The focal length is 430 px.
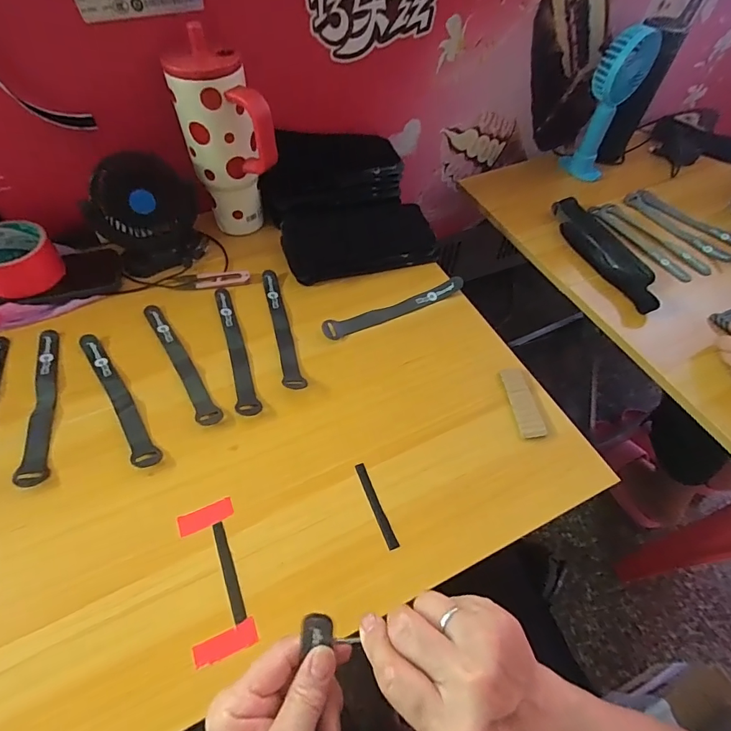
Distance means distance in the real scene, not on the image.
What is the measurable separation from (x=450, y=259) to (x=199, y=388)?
798mm

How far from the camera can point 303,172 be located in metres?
0.601

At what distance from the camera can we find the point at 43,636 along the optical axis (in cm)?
33.1

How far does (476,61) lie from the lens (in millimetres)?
649

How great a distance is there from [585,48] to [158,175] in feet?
2.296

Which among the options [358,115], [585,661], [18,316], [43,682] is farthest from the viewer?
[585,661]

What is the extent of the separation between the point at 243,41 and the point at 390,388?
1.450 ft

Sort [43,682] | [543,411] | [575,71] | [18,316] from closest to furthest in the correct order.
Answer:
[43,682], [543,411], [18,316], [575,71]

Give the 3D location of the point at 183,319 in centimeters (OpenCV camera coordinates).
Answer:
(-22.3, -5.7, 52.2)

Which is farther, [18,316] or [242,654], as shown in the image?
[18,316]

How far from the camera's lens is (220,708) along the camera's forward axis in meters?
0.238

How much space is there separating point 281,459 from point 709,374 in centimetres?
56.1

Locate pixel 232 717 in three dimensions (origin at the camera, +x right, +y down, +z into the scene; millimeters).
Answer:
(-73, 194, 234)

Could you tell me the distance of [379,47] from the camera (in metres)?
0.583

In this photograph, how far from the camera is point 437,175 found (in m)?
0.797

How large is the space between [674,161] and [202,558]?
3.208 feet

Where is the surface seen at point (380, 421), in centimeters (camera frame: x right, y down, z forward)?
(1.6, 5.9, 44.9)

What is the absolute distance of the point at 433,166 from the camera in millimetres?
779

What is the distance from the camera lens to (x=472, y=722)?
0.681 ft

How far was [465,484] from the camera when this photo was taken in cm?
41.7

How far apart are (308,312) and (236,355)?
10.3 centimetres

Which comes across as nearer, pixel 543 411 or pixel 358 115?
pixel 543 411
